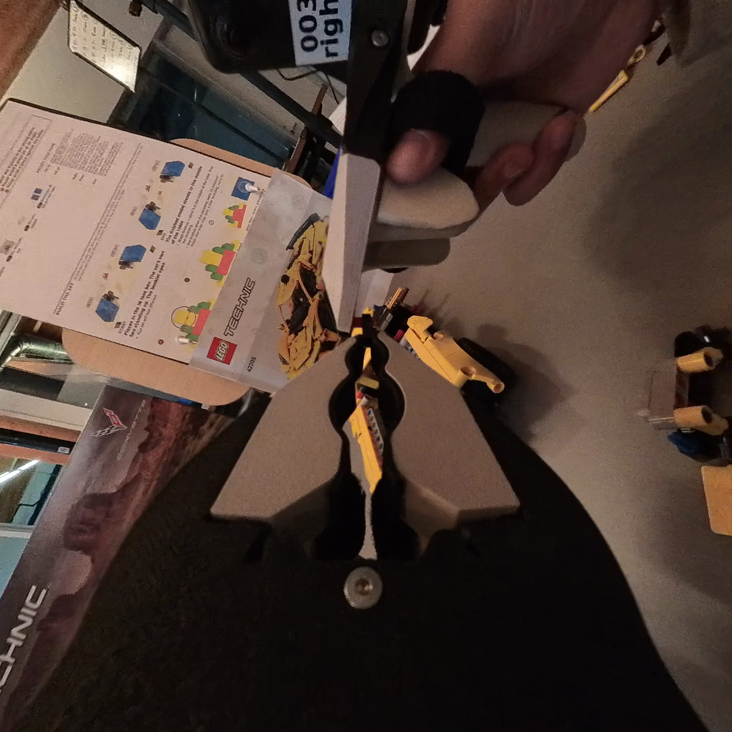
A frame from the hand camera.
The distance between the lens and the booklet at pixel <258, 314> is 0.380 m.
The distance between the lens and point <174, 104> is 3.616 m.
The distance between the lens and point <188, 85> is 3.624 m.
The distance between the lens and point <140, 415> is 0.385 m.
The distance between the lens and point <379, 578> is 0.052 m.
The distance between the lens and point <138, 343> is 0.401 m.
